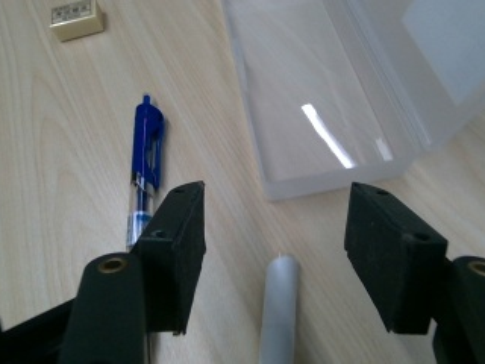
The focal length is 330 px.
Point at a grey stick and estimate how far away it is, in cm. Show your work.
Position in the image: (279, 302)
Endpoints: (263, 308), (297, 310)
Span in the image = √((297 - 263)² + (310 - 308)²) = 34 px
Physical span ≈ 1.3 cm
Depth = focal length × physical span / span in the image = 330 × 1.3 / 34 = 12.6 cm
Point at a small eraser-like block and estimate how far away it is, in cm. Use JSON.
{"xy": [78, 18], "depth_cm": 22.0}
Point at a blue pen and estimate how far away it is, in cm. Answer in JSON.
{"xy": [147, 152], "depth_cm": 16.8}
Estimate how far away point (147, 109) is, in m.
0.179
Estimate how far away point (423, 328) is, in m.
0.075
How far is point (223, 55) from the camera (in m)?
0.209
